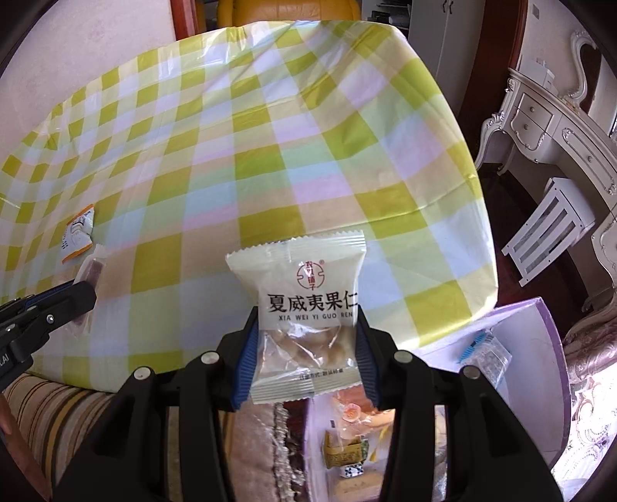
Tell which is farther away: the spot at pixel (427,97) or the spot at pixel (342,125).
spot at pixel (342,125)

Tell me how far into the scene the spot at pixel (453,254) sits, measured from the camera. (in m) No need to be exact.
0.19

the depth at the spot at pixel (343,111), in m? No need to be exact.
0.26

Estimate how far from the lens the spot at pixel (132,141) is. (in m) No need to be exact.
0.32

